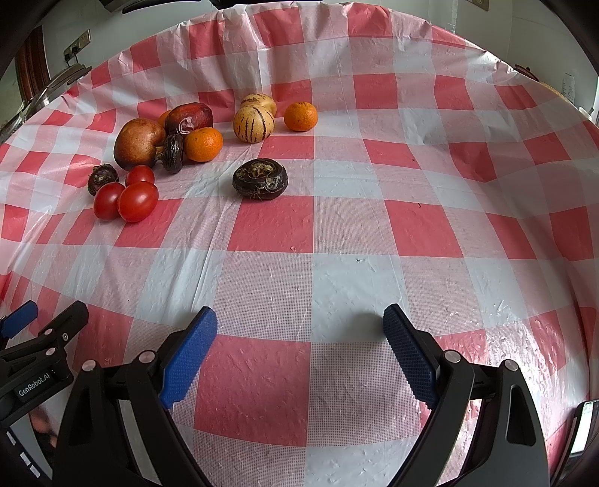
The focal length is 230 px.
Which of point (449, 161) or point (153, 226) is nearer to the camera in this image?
point (153, 226)

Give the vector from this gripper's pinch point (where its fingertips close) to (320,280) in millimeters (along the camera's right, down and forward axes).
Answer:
(10, -18, 3)

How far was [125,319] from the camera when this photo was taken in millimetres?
113

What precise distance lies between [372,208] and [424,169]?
0.320ft

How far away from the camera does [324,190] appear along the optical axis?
0.591ft

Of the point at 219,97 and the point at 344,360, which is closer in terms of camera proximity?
the point at 344,360

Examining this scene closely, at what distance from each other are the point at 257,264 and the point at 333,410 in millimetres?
94

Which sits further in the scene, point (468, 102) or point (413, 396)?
point (468, 102)

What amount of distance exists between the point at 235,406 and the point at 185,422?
0.100 feet

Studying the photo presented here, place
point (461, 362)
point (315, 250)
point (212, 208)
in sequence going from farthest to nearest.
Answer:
point (212, 208) → point (315, 250) → point (461, 362)

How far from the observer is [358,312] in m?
0.120

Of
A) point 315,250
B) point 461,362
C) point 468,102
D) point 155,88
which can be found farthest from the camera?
point 155,88

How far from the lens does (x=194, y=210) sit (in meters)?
0.170

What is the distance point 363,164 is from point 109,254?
0.244 m

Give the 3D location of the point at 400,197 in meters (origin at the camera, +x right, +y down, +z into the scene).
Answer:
(0.083, -0.043, 0.177)

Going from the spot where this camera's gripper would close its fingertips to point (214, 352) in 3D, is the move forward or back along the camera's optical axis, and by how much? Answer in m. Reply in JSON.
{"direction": "back", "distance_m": 0.023}

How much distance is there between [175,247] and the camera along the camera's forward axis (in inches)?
5.83

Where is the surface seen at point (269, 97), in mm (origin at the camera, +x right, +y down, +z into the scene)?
(-39, -187, 241)

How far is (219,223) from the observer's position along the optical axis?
0.527 ft

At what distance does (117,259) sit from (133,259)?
19 mm

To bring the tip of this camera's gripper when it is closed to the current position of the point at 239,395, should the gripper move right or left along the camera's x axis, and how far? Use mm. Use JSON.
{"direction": "left", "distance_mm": 31}

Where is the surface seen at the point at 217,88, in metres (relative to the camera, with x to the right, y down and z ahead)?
(-0.116, -0.221, 0.247)

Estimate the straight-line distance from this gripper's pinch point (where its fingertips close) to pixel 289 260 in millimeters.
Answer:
32

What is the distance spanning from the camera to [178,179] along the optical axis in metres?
0.200

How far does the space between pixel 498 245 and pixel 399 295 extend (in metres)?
0.119

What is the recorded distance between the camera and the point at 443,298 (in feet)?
0.400

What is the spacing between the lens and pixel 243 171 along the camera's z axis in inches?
6.49
